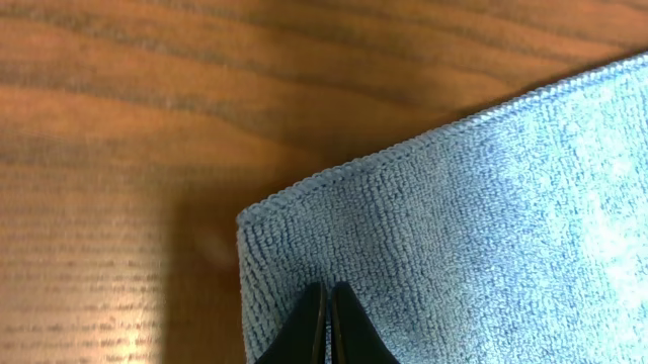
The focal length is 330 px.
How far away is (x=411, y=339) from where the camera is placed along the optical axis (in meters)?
0.099

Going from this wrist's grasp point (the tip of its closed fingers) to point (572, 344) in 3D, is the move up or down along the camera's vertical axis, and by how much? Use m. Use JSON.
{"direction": "down", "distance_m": 0.021}

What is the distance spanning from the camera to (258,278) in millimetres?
90

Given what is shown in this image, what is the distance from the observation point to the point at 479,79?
10.9 centimetres

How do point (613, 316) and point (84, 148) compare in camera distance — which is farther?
point (613, 316)

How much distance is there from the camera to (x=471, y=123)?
104mm

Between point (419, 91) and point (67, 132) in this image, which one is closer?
point (67, 132)

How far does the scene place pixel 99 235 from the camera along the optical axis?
0.280 ft

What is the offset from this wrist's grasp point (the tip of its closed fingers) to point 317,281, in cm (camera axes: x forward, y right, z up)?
(-0.3, -0.2, 0.6)

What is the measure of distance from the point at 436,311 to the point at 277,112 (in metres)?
0.077

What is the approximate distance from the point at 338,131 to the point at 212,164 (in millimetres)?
38

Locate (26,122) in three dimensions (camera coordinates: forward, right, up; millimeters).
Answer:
(82, -76, 15)

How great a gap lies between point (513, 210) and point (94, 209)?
123 mm

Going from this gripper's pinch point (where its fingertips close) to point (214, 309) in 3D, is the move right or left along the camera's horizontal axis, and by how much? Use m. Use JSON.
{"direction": "left", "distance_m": 0.030}

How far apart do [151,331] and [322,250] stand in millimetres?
51

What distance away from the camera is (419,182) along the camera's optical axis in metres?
0.100

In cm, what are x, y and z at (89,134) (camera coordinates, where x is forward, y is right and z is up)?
(8.5, -6.2, 1.3)

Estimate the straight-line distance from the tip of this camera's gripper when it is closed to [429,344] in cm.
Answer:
3.6

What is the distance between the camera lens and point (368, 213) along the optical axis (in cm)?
9.7

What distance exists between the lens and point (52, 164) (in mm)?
83

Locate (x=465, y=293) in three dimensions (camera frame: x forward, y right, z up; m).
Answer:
(0.102, 0.043, -0.035)

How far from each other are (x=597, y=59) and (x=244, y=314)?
0.493ft

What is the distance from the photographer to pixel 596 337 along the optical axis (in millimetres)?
113

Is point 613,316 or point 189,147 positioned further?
point 613,316

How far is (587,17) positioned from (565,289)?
0.098 meters
